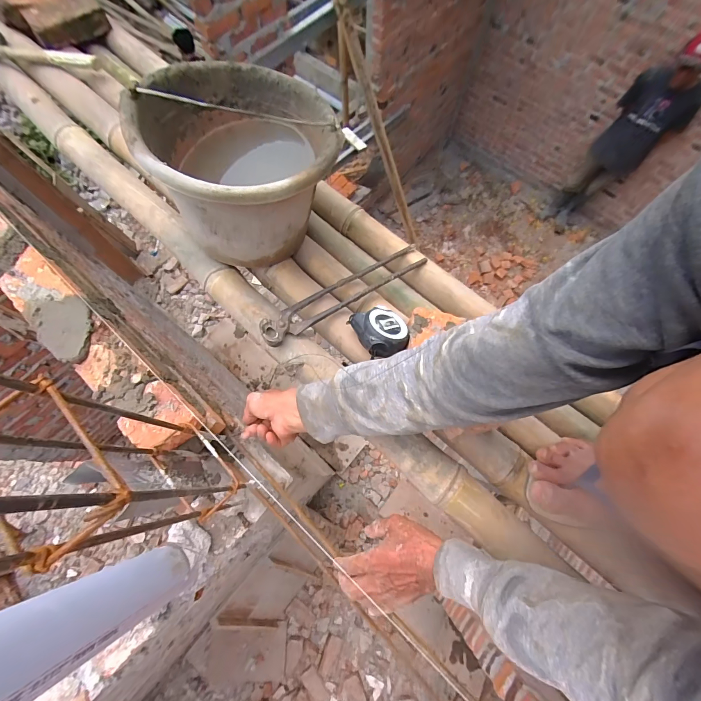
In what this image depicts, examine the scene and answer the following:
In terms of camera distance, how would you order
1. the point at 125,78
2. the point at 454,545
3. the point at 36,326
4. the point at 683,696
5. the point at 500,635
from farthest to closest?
the point at 125,78, the point at 36,326, the point at 454,545, the point at 500,635, the point at 683,696

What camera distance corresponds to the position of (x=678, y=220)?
0.579 feet

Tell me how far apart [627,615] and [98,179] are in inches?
38.95

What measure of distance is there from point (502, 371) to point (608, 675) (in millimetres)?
250

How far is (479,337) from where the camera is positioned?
31.7 cm

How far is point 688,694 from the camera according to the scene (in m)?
0.23

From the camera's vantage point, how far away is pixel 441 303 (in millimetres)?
578

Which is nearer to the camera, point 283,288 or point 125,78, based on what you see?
point 283,288

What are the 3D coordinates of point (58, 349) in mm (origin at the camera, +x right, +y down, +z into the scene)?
(-437, -2, 487)

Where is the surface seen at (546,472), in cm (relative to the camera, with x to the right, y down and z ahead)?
(26.4, 16.5, 43.9)

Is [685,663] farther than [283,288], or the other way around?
[283,288]

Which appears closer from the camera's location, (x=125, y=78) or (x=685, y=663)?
(x=685, y=663)

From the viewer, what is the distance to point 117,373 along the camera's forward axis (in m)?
0.48

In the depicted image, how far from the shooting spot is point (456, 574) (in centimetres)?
36.9

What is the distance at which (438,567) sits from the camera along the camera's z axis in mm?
385

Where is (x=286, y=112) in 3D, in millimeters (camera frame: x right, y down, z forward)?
(-110, -407, 555)

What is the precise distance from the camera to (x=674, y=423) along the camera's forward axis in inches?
5.36

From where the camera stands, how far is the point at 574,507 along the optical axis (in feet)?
1.38

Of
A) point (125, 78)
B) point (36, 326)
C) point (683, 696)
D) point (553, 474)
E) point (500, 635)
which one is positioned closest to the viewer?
point (683, 696)

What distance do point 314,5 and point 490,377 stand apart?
2626mm

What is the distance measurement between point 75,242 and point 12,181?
1.122 ft

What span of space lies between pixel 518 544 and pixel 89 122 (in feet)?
3.62

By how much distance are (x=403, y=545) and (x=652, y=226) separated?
16.17 inches
